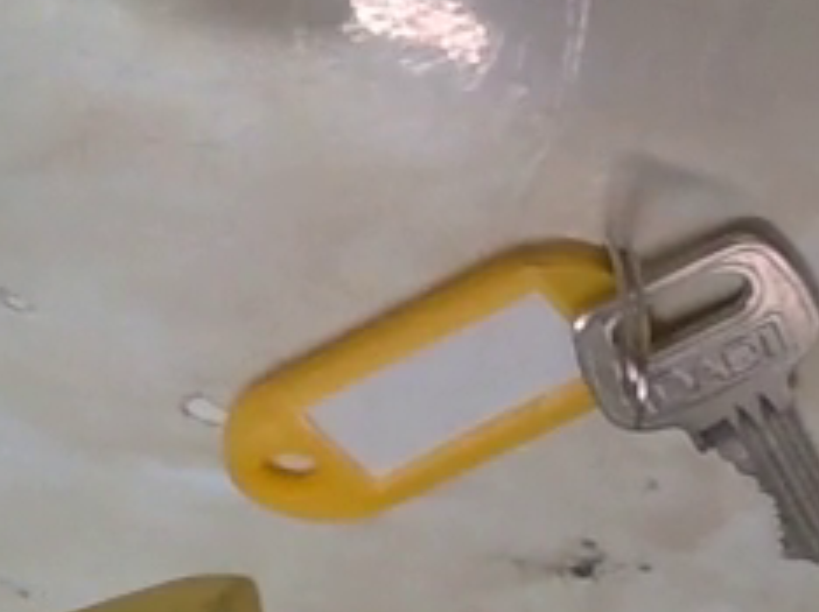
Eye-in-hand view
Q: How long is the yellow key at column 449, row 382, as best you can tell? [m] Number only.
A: 0.041
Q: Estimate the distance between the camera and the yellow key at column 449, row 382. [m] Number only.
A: 0.145
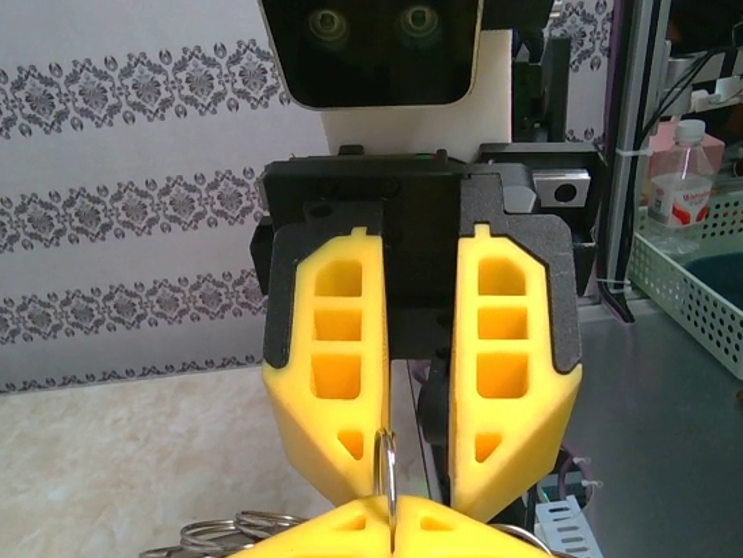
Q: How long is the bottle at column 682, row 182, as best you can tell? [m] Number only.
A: 0.164
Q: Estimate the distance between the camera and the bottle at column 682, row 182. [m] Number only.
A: 0.649
